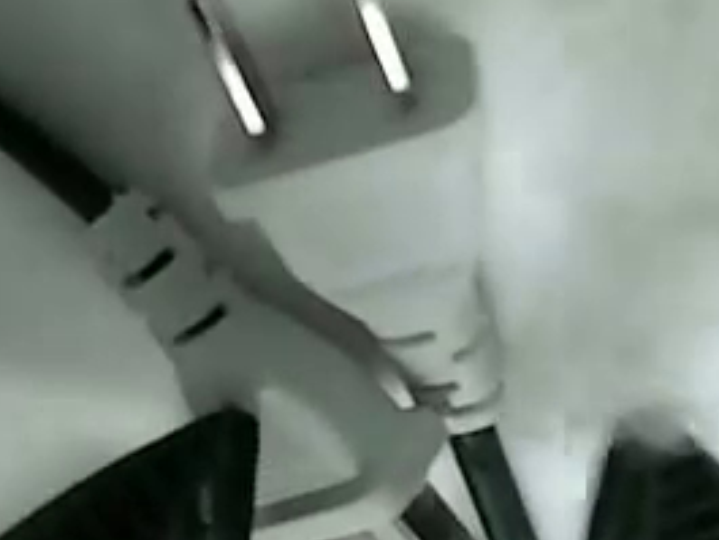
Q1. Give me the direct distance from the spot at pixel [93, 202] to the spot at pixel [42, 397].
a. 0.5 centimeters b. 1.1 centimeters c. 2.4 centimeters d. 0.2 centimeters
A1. c. 2.4 centimeters

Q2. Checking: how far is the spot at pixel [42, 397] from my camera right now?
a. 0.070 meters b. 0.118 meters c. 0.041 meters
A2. b. 0.118 meters

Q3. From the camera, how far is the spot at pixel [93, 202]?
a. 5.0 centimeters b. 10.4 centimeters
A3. b. 10.4 centimeters

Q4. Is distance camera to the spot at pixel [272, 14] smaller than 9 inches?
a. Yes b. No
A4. a. Yes

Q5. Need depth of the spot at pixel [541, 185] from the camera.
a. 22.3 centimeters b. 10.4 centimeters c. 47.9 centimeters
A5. b. 10.4 centimeters

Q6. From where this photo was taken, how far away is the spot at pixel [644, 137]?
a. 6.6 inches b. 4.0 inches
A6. b. 4.0 inches

